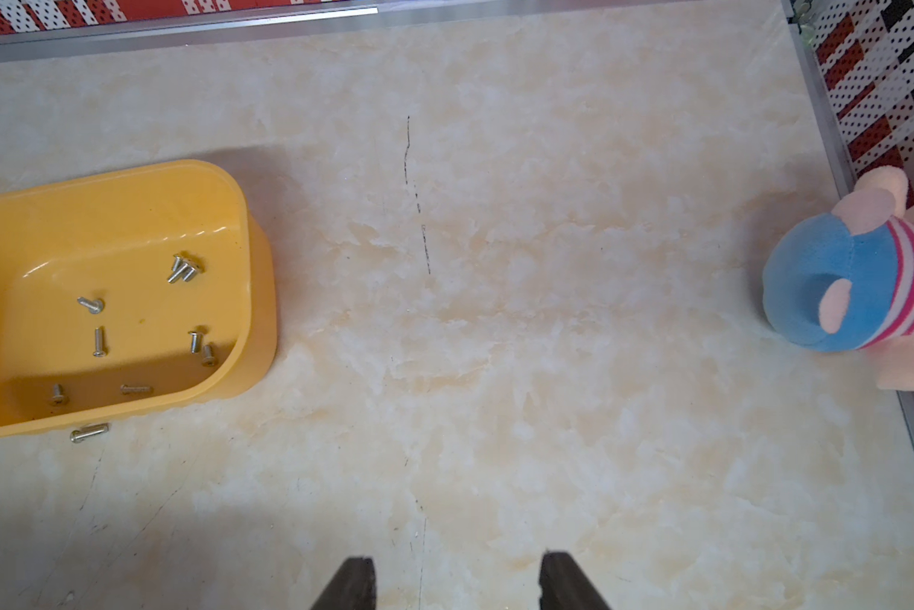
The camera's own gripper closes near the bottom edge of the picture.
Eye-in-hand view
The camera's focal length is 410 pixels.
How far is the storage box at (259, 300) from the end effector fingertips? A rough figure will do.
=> 10 in
